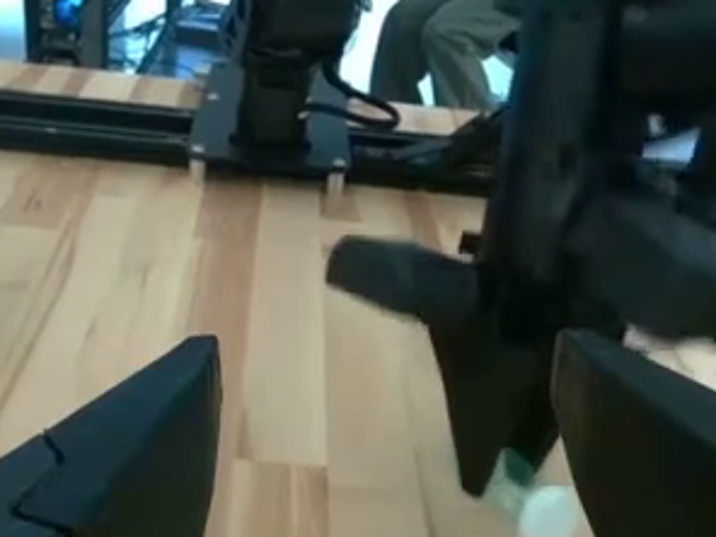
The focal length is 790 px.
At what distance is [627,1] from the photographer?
0.266 metres

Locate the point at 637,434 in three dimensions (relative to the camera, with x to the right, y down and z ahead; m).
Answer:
(0.030, 0.017, 0.086)

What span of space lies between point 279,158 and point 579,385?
51.8 cm

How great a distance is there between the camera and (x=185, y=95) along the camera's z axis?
2.299ft

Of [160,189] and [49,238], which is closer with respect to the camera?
[49,238]

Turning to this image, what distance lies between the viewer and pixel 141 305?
1.497 feet

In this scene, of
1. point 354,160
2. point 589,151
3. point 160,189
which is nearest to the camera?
point 589,151

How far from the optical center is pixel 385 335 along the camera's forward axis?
1.541ft

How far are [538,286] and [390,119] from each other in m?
0.412

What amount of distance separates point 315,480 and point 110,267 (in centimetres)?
20.4

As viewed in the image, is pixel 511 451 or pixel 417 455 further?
pixel 417 455

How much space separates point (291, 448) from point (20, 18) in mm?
3229

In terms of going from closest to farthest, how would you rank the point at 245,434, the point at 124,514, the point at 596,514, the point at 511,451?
the point at 124,514 < the point at 596,514 < the point at 511,451 < the point at 245,434

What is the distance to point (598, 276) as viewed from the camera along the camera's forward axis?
28.0 centimetres

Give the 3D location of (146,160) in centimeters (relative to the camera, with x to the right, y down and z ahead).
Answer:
(-16.7, -8.5, 60.5)

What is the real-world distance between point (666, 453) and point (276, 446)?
31.8 cm

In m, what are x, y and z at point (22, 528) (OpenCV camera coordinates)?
(-0.025, 0.019, 0.057)

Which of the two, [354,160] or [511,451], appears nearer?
[511,451]

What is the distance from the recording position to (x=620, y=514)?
9.0 centimetres

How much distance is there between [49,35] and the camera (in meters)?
2.407

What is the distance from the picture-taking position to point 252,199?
22.96 inches

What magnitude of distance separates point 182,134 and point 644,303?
0.439 meters

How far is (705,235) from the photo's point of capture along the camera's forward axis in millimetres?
267
